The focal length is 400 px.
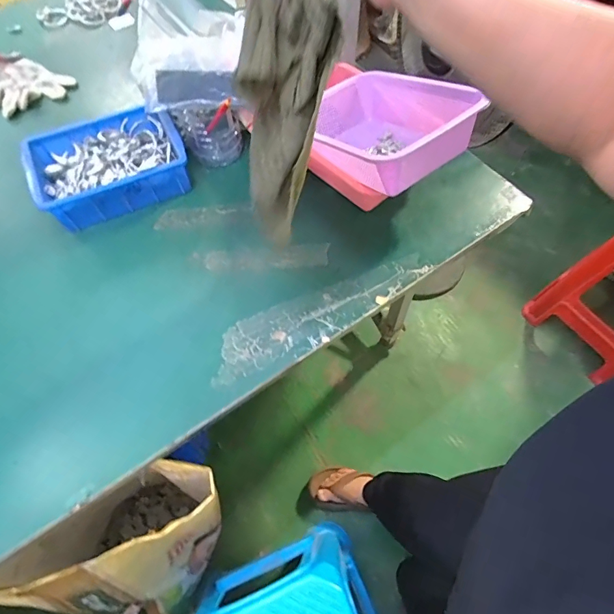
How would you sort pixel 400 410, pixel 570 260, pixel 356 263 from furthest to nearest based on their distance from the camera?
pixel 570 260, pixel 400 410, pixel 356 263

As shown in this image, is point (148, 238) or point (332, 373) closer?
point (148, 238)

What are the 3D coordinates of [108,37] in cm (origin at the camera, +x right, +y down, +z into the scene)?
(-45.4, -61.8, 98.2)

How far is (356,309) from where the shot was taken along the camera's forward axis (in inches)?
24.41

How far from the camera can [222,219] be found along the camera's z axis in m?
0.710

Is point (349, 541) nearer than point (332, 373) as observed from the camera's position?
Yes

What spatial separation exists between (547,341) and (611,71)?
1282 millimetres

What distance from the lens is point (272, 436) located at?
122.4 cm

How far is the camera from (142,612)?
2.809ft

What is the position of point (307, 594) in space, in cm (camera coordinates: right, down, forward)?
(0.2, 47.6, 64.5)

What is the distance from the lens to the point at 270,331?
1.993 feet

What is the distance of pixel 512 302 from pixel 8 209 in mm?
1608

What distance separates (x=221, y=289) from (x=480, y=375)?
38.68 inches

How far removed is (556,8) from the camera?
28.4cm

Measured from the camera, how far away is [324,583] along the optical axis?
25.60 inches

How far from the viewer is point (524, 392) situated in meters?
1.251

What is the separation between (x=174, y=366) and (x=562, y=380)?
1227mm

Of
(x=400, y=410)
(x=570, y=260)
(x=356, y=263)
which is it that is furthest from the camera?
(x=570, y=260)

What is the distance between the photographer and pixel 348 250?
68.3cm

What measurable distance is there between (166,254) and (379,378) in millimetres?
836

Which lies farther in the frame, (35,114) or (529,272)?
(529,272)

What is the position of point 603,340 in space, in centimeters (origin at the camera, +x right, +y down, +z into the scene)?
(93.4, 10.6, 121.2)

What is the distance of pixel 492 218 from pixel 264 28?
0.491 metres
